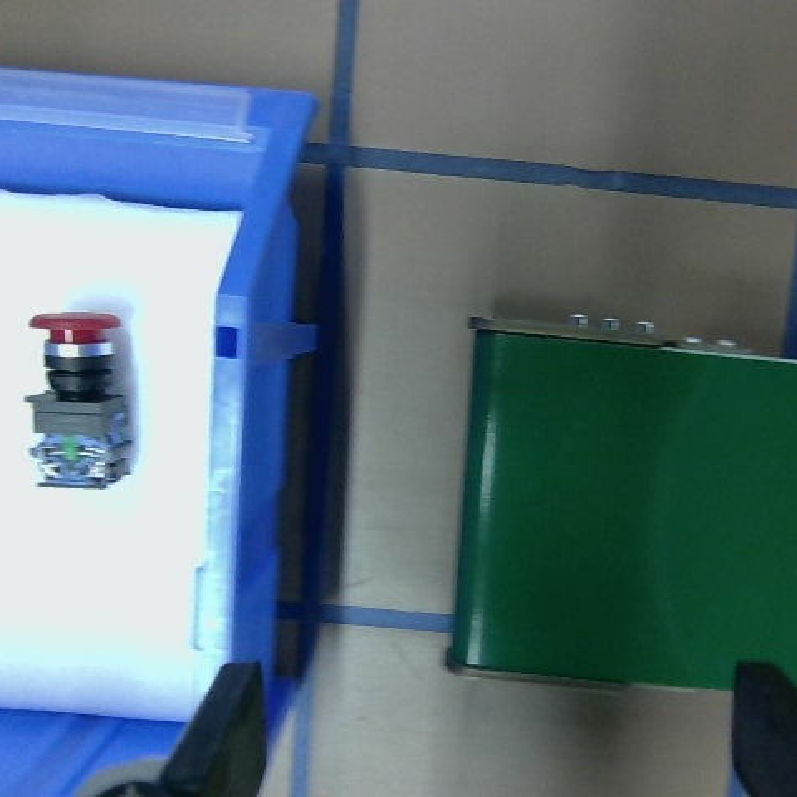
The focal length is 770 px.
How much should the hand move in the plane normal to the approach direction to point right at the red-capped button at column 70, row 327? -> Move 17.7 centimeters left and 6.9 centimeters up.
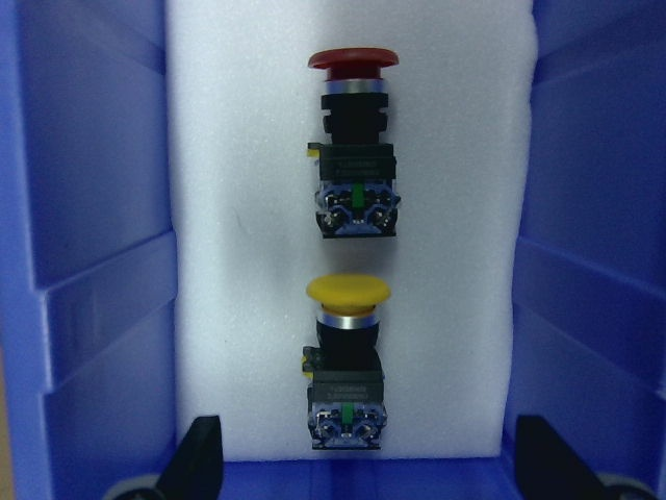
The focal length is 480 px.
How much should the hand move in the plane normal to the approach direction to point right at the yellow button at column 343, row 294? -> Move 0.9 centimeters left and 3.3 centimeters up.
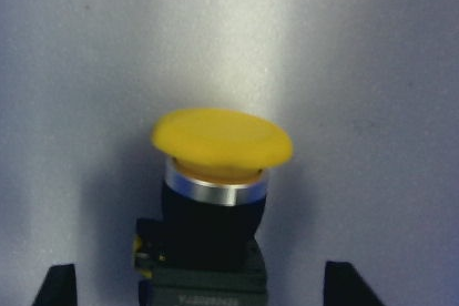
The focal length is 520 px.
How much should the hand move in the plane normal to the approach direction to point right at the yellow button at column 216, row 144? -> Move 0.3 centimeters right and 4.8 centimeters up.
